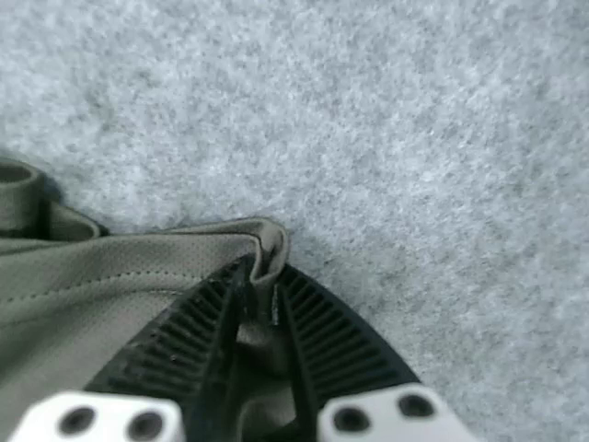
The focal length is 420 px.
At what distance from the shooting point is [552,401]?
14.8 centimetres

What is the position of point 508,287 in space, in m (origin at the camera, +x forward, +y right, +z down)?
(0.133, 0.069, 0.023)

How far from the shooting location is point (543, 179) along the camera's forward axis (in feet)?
0.395

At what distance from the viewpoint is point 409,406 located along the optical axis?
7.8cm

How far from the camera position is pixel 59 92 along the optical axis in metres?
0.111

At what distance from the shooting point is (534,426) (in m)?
0.152

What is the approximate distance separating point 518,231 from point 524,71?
46mm

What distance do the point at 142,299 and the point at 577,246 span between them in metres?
0.132

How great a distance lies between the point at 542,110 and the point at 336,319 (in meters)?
0.079

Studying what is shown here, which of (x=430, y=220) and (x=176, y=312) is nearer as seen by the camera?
(x=176, y=312)

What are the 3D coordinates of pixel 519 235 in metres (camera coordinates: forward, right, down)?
(0.126, 0.069, 0.006)

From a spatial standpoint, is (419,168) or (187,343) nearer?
(187,343)

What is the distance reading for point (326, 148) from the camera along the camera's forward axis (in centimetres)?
11.6

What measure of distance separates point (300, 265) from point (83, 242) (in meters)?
0.062

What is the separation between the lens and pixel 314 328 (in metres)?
0.101

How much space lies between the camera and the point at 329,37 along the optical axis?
0.107 meters
